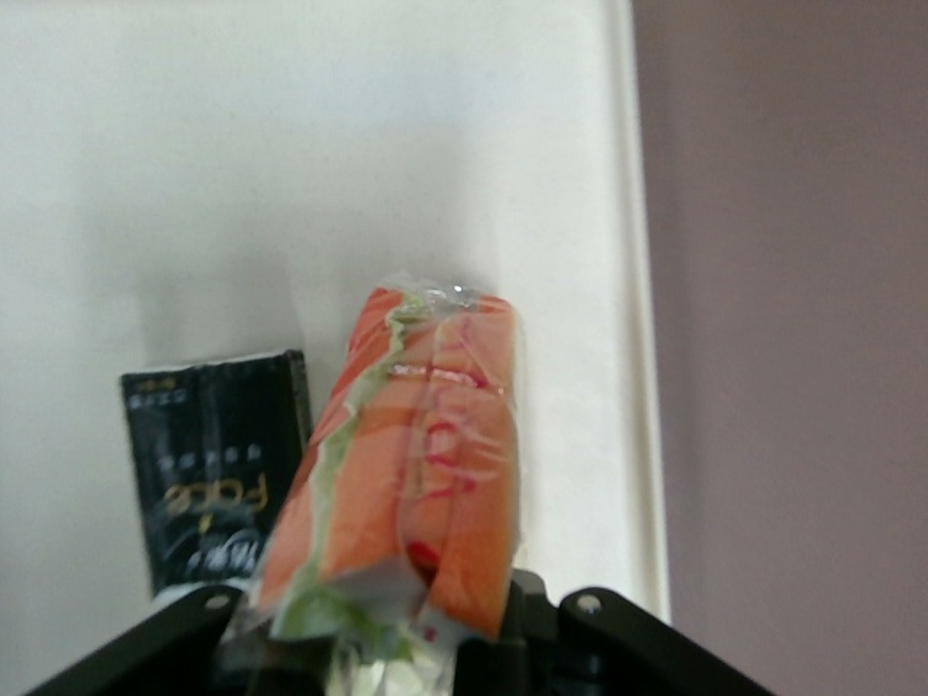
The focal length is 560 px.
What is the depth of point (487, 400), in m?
0.12
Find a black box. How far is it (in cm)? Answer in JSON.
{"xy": [219, 464], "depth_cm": 17.2}
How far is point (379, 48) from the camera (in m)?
0.20
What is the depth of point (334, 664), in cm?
8.6
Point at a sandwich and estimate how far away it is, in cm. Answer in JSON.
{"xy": [412, 457], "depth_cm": 9.9}
